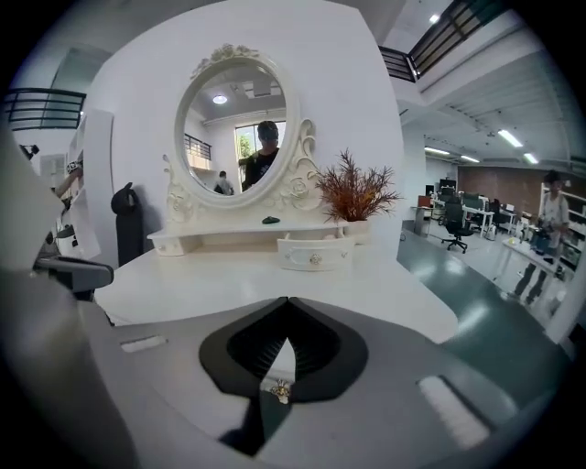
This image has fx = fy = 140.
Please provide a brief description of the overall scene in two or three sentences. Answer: A wide-angle view shows a white dressing table with an ornate oval mirror and a reddish-brown plant. A person is reflected in the mirror, and parts of a gripper are visible in the foreground. To the right, an open office area contains desks, chairs and a standing person.
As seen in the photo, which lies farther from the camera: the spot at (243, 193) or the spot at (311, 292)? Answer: The spot at (243, 193)
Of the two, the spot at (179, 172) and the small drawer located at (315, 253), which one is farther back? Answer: The spot at (179, 172)
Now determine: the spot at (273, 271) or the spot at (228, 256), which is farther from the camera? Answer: The spot at (228, 256)
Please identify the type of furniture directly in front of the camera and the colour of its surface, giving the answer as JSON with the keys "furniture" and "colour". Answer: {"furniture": "dressing table", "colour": "white"}
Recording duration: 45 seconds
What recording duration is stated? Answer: The stated recording duration is 45 seconds.
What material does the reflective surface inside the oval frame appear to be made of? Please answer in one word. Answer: Glass
